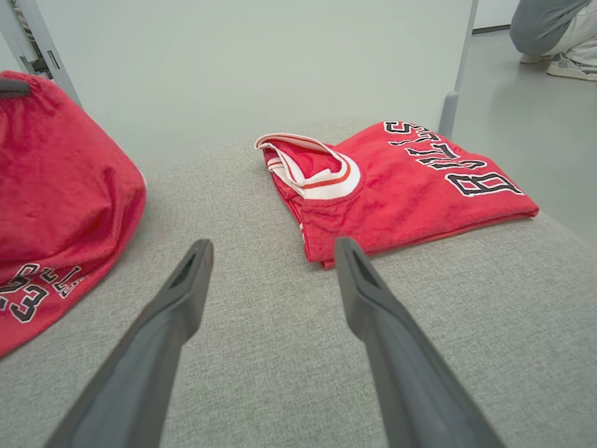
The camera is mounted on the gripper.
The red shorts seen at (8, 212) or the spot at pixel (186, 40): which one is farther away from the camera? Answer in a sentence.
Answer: Measured from the camera, the farther of the red shorts seen at (8, 212) and the spot at pixel (186, 40) is the spot at pixel (186, 40).
